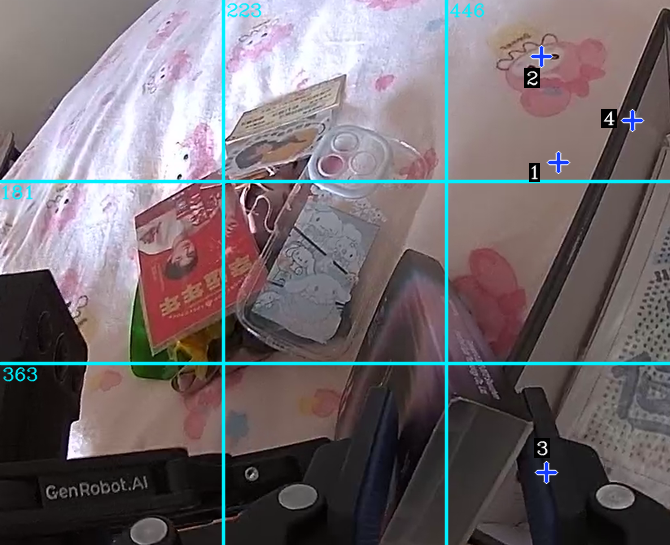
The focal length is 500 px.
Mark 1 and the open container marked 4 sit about 4.2 inches from each other.
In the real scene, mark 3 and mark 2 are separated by 12.7 inches, point to point.
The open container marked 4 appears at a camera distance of 6.6 inches.
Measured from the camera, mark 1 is 10.8 inches away.
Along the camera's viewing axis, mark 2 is 12.4 inches out.
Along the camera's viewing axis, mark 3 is 3.2 inches out.
